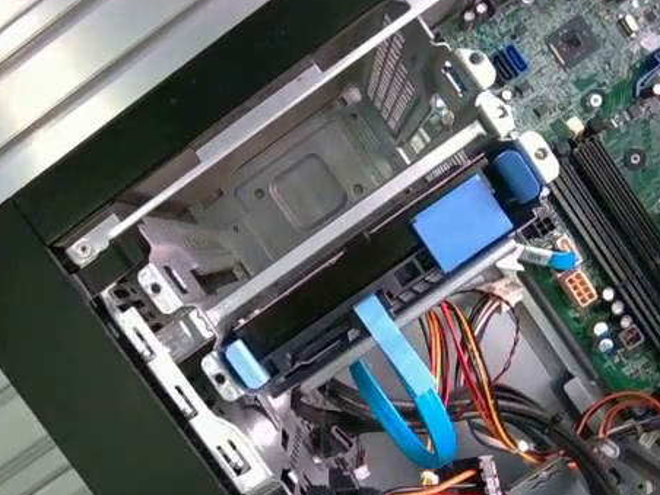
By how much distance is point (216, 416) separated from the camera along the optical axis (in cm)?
17.6

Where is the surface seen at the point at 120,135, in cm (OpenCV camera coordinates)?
(-6.1, -3.3, 16.9)

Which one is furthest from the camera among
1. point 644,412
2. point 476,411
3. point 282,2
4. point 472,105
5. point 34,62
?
point 34,62

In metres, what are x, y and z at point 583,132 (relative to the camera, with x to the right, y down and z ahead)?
(0.133, -0.060, 0.311)

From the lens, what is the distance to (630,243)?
0.322 m

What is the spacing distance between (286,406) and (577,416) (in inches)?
6.99

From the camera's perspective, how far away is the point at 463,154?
0.191 meters

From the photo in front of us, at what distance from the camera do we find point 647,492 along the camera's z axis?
279 mm

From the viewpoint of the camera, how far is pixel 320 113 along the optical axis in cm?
33.9

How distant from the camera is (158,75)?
1.134 ft

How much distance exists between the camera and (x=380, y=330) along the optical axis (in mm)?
178

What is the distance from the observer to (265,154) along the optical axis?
338 mm

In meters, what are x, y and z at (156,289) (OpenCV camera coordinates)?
(-0.056, 0.014, 0.184)

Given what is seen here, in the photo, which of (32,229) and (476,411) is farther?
(476,411)

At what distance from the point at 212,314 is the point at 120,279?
0.032m

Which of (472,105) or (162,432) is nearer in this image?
(162,432)

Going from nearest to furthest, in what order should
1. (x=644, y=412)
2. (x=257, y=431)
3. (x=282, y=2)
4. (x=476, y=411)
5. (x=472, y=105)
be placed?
(x=282, y=2)
(x=472, y=105)
(x=257, y=431)
(x=476, y=411)
(x=644, y=412)

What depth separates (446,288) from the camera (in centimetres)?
19.4

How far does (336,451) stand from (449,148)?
0.526ft

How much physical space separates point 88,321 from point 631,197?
0.284 m

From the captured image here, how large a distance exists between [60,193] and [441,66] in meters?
0.129

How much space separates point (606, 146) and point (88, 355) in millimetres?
288
